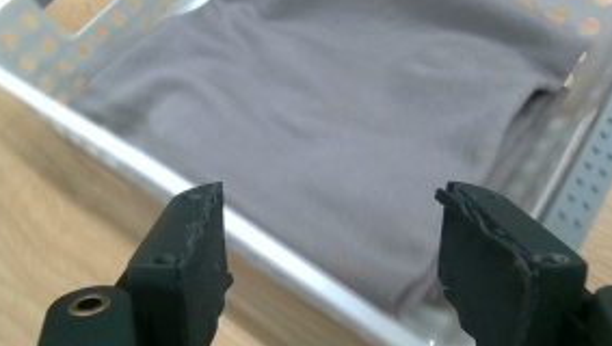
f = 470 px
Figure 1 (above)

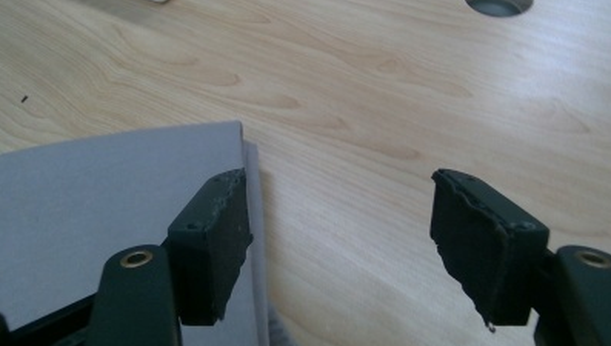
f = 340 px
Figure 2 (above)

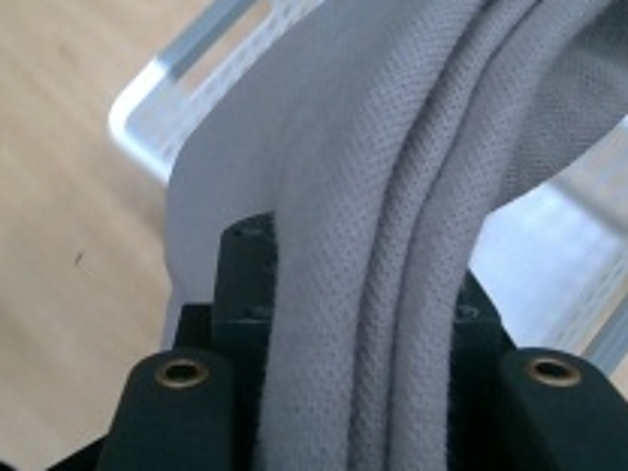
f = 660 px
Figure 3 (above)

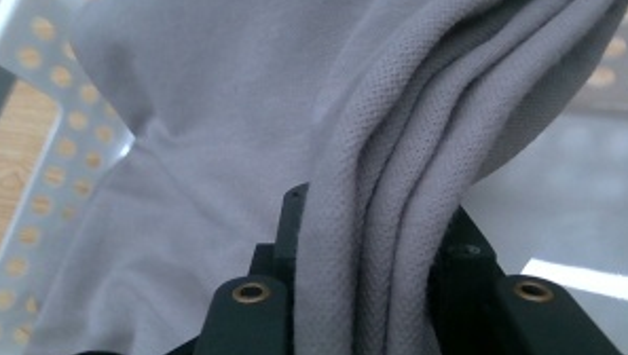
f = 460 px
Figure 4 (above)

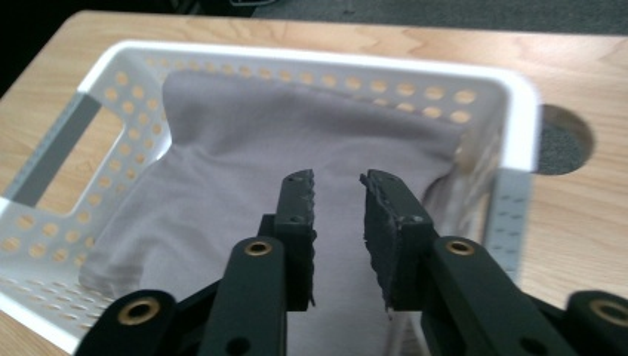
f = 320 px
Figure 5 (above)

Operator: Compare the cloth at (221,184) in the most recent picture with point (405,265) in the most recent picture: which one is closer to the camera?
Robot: point (405,265) in the most recent picture
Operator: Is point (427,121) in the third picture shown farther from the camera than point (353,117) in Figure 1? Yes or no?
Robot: No.
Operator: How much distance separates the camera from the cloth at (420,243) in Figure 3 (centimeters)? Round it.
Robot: 8
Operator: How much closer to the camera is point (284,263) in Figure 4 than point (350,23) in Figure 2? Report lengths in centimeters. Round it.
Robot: 18
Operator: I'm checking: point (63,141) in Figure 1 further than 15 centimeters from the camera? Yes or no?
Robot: Yes.
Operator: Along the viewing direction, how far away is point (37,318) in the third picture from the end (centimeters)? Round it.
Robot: 38
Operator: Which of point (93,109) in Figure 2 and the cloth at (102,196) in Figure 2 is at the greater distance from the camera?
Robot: point (93,109) in Figure 2
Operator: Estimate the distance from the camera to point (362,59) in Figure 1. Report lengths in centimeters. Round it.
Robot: 24
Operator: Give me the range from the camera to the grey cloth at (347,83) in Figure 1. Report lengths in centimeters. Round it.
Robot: 23
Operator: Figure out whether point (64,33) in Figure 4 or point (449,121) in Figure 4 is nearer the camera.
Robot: point (449,121) in Figure 4
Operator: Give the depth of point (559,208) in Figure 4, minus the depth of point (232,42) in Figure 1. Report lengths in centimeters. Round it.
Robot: -11
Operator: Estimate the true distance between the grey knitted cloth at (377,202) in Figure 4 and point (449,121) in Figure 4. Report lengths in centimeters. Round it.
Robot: 2
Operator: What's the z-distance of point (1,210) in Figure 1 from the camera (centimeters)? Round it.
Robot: 25
